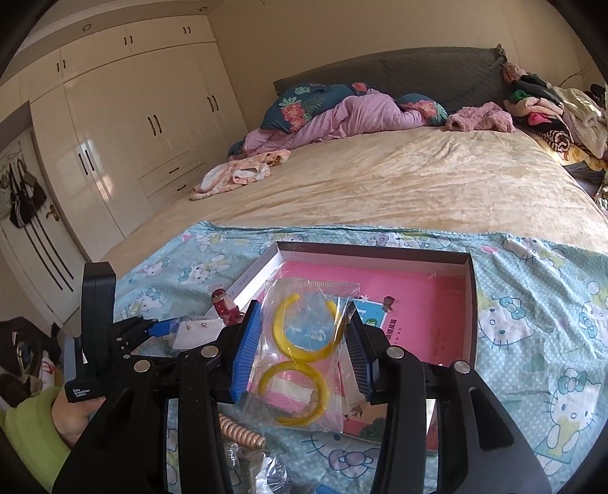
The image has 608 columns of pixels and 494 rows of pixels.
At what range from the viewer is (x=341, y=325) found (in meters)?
0.104

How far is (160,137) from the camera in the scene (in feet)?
5.887

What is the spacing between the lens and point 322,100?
47.73 inches

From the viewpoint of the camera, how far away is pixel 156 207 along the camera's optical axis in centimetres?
193.2

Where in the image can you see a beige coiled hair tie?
[243, 433]

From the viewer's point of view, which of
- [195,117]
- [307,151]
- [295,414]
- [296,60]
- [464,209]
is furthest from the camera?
[195,117]

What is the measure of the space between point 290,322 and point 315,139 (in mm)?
1443

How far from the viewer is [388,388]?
0.061m

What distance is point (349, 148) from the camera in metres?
1.015

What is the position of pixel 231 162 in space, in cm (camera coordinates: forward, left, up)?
(110.5, 36.0, 44.7)

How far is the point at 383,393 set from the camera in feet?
0.197

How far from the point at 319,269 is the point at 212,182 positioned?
91.4 centimetres

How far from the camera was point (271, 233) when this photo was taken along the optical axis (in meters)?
0.496

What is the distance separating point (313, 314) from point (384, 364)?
1.86 inches

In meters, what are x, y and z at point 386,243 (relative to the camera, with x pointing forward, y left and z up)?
(0.353, -0.134, 0.011)

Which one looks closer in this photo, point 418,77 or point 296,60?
point 418,77

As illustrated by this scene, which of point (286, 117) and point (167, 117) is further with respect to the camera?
point (167, 117)

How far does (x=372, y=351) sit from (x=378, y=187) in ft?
1.762
